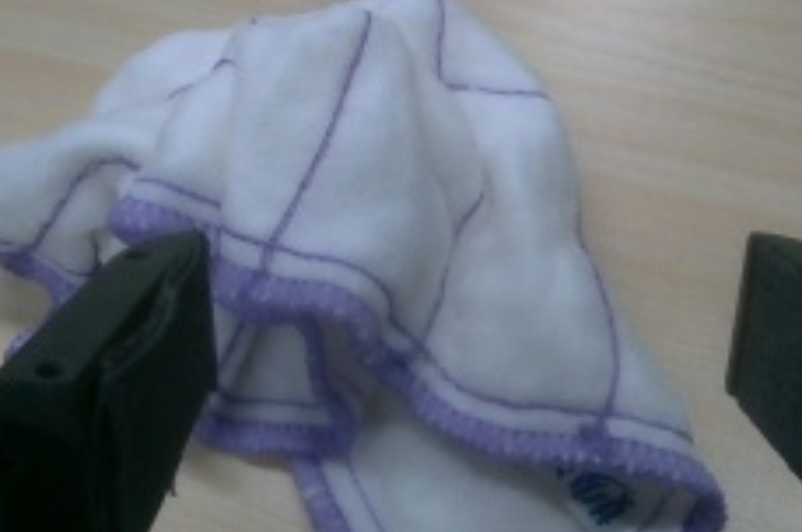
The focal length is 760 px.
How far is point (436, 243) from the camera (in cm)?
14.8
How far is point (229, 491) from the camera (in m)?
0.16
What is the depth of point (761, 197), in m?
0.18
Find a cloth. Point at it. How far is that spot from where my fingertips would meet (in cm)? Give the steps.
Where the fingertips would meet: at (461, 268), depth ~ 11.2 cm
Cloth: at (337, 134), depth ~ 14.6 cm
Forward = object depth - fingertip depth = 14.6 - 11.2 = 3.4 cm
Right of the fingertips ~ -2.1 cm
Down from the fingertips ~ -2.4 cm
Straight-line distance = sqrt(forward**2 + right**2 + down**2) = sqrt(3.4**2 + (-2.1)**2 + (-2.4)**2) = 4.7 cm
